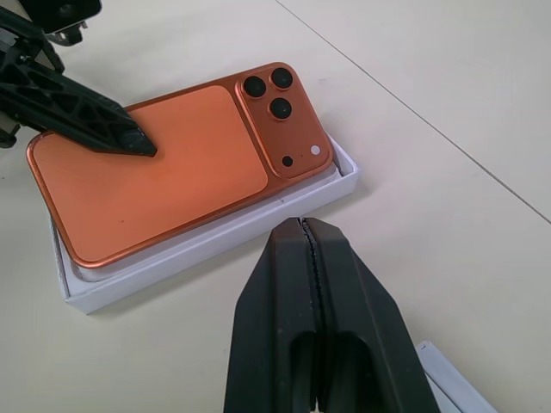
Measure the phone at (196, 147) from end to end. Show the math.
True size ≈ 15.4 cm
Edge pixels: (49, 209), (309, 101)
Apparent size = sqrt((309 - 49)^2 + (209 - 101)^2) = 282 px
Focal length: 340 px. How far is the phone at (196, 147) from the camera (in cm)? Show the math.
Distance from the camera = focal length * true size / apparent size = 340 * 15.4 / 282 = 18.6 cm
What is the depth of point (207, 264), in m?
0.193
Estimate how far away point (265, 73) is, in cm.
20.7
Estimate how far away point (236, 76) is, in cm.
20.2
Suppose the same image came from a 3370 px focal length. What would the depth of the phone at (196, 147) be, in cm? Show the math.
Distance from the camera = focal length * true size / apparent size = 3370 * 15.4 / 282 = 184.0 cm
